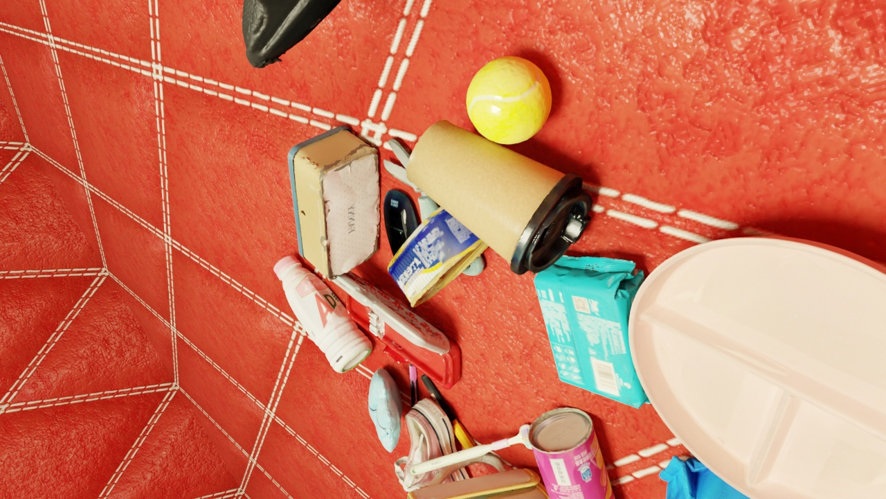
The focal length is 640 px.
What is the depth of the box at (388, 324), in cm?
81.6
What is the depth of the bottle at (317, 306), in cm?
96.9
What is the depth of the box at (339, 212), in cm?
74.1
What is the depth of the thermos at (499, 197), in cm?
52.1
